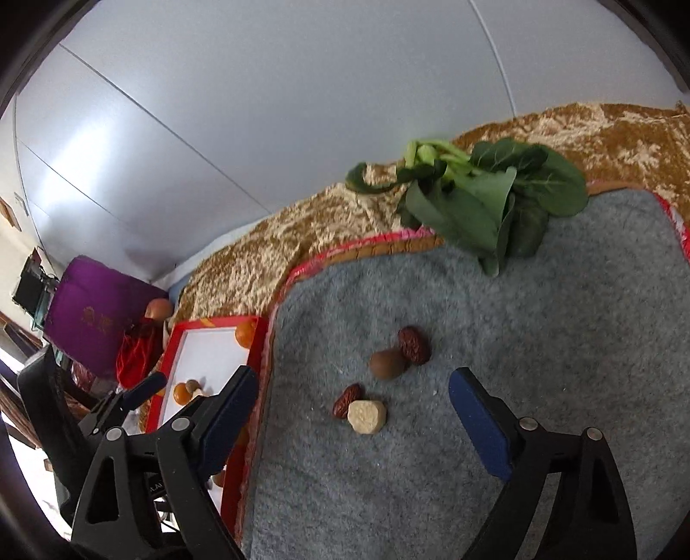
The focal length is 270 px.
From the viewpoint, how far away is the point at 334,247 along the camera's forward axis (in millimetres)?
265

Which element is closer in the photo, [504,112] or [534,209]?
[534,209]

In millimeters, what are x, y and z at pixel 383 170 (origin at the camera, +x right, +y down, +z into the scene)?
(38, -154, 300)

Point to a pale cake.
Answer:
[366, 417]

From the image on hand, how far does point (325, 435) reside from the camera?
0.647 ft

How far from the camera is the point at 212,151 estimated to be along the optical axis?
302 mm

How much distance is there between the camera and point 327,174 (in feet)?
1.100

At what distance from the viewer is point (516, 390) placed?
136 mm

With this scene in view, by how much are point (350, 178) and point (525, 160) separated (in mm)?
128

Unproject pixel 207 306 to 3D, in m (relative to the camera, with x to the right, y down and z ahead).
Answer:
(-0.245, 0.018, 0.401)

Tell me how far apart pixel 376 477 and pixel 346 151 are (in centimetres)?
34.2

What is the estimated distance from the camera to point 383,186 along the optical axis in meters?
0.162

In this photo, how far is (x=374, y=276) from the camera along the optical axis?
225 mm

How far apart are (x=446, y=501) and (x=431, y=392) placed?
78 millimetres

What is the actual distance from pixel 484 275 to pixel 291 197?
1.036 ft

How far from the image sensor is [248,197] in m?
0.391

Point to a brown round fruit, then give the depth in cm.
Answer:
(387,363), 18.1 cm

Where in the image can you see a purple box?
[95, 310]

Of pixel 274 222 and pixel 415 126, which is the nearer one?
pixel 415 126

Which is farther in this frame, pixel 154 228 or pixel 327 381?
pixel 154 228
